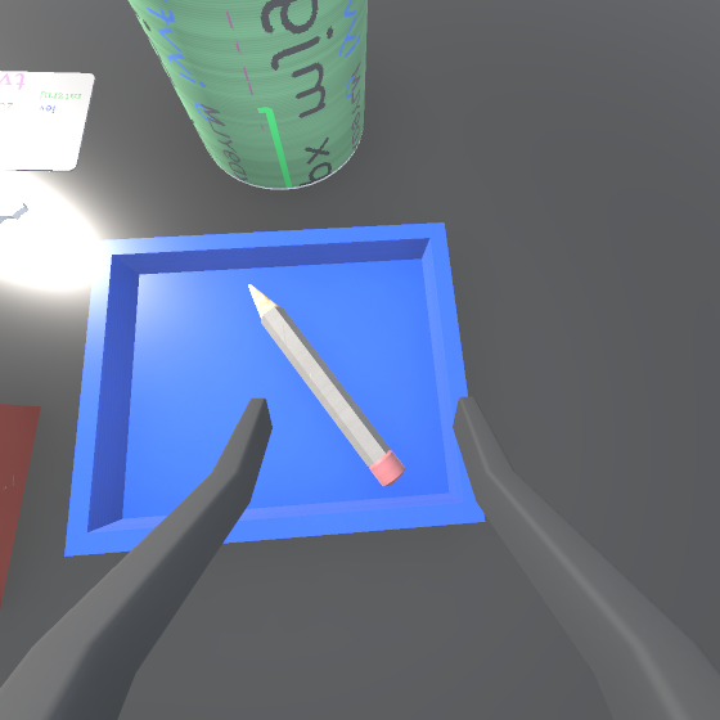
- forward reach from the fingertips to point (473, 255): 7.7 cm
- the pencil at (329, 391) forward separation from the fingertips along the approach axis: 2.3 cm
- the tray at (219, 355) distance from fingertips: 6.9 cm
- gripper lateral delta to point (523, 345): right: 6.7 cm
